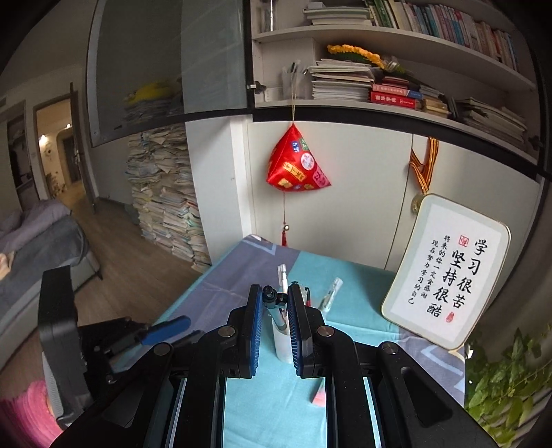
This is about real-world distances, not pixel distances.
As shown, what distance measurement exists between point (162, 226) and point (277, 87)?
1150 mm

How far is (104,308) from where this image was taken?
93.7 centimetres

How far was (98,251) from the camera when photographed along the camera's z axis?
1.440 m

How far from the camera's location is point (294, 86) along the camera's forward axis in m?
0.537

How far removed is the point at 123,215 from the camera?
2025mm

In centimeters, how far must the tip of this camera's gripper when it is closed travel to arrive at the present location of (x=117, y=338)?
16.2

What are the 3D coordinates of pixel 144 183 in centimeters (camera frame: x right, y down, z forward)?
(-87.9, -35.3, 122.0)

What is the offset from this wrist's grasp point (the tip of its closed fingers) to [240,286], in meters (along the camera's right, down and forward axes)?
(-0.072, 0.071, 0.309)

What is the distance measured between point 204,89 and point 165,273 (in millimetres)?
1094

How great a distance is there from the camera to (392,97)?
0.420 metres

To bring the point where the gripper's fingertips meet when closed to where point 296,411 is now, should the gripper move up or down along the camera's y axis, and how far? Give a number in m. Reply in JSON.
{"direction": "down", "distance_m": 0.208}

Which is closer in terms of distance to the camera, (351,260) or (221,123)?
(221,123)

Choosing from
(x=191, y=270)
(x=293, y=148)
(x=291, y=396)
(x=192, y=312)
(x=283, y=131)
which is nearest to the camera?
(x=291, y=396)

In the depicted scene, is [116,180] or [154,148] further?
[116,180]

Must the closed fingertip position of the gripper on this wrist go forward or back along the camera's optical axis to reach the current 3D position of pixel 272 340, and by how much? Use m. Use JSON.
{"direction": "forward", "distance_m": 0.199}

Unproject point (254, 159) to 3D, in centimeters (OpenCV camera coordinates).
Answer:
(-7.0, -26.5, 70.4)

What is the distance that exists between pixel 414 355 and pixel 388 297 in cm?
12.1

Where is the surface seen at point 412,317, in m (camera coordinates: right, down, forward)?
(0.249, 0.148, 0.303)

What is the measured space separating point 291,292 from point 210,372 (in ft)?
0.213

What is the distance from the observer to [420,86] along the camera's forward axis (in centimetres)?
46.3

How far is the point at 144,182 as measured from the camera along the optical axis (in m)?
1.206

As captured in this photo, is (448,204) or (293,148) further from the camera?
(293,148)

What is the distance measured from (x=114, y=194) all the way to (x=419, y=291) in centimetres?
328.8

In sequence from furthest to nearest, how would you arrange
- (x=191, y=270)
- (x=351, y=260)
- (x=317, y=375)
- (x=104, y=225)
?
(x=104, y=225) > (x=191, y=270) > (x=351, y=260) > (x=317, y=375)

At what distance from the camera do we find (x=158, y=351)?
0.062 meters

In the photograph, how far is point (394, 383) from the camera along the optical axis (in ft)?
0.155

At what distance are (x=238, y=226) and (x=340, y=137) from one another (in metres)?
0.491
